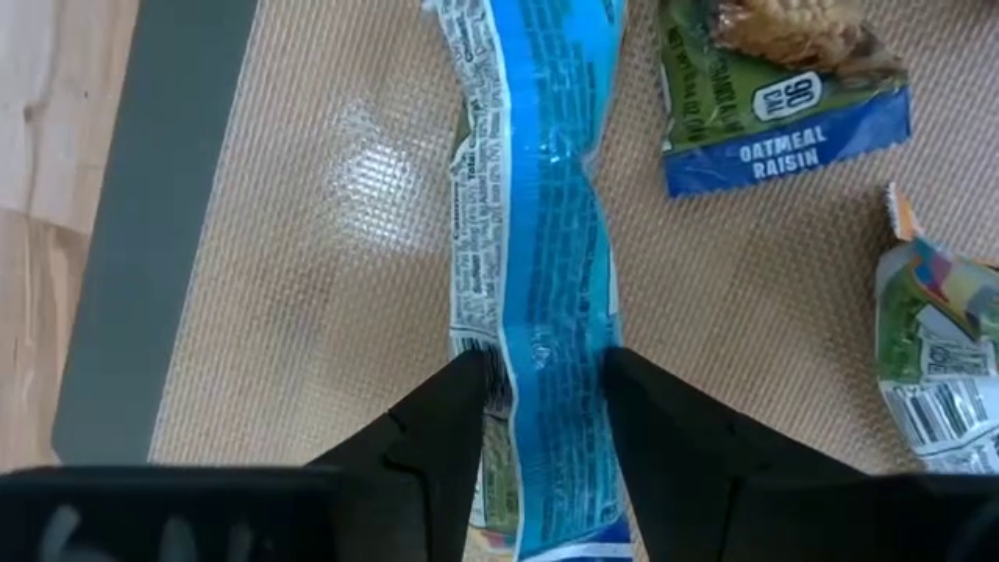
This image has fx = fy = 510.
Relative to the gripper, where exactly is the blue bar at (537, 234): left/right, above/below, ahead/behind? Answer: 4 mm to the left; 31 mm up; 1 mm back.
